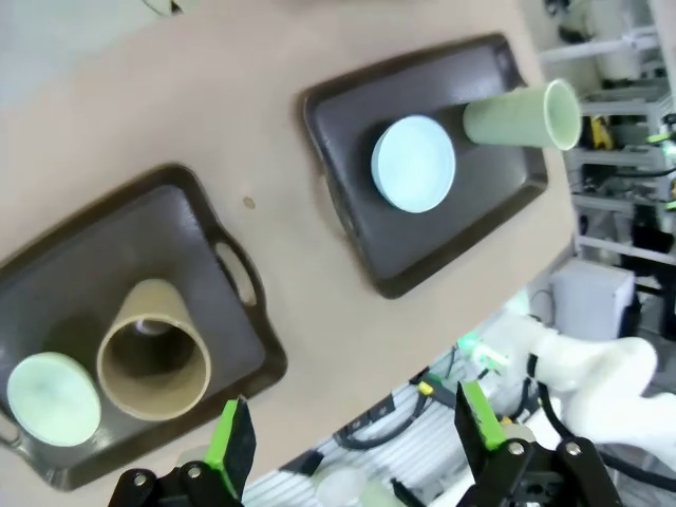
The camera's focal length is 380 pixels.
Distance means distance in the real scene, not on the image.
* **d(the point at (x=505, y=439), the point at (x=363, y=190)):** 15.6 inches
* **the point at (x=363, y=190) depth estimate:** 18.3 inches
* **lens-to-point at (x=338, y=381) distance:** 22.0 inches
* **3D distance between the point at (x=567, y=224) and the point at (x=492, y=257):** 10.2 inches
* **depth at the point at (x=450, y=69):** 19.2 inches
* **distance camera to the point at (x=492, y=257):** 25.2 inches
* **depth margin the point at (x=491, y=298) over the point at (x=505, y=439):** 22.6 inches
